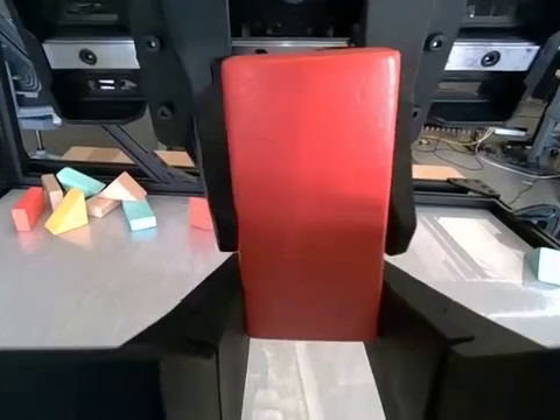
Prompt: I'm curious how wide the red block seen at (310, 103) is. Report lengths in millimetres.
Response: 31 mm

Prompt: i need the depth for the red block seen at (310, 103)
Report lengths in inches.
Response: 2.8 in

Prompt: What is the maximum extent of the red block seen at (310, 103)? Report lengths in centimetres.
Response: 6.1 cm

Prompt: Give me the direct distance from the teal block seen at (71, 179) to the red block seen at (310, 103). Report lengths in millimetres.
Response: 498 mm

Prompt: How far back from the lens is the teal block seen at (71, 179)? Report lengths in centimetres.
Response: 49.8 cm

